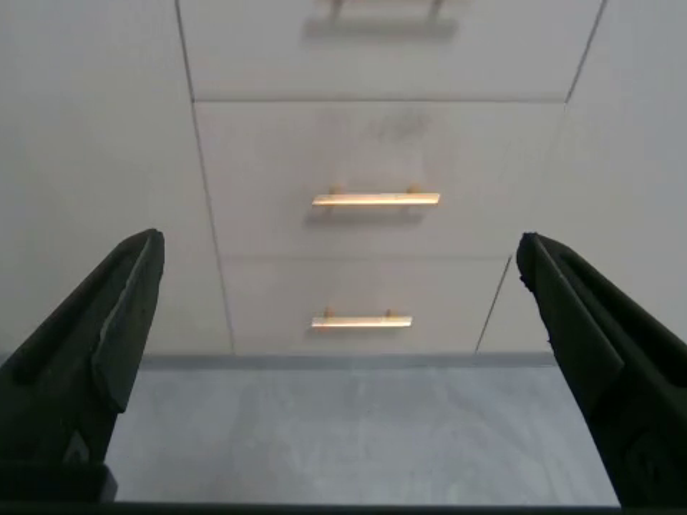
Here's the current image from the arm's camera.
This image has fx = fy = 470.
Please identify which of the point at 198,75 and the drawers located at 377,180 is nearest the camera.
Answer: point at 198,75
What's the additional depth of the point at 205,302 compared with the point at 69,97? (in mm)
Answer: 233
dist the point at 69,97 to the point at 437,52? (in mm)
Answer: 384
Please report how much more distance separates the camera from the point at 242,232 than from the point at 490,110. (in mm)
Answer: 84
Distance of the point at 640,182 from the lens? (in mm)
Answer: 622
